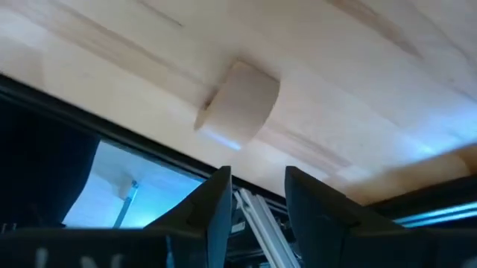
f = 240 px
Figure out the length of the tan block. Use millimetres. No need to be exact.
52 mm
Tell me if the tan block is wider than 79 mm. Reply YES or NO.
NO
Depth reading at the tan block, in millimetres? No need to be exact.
147 mm
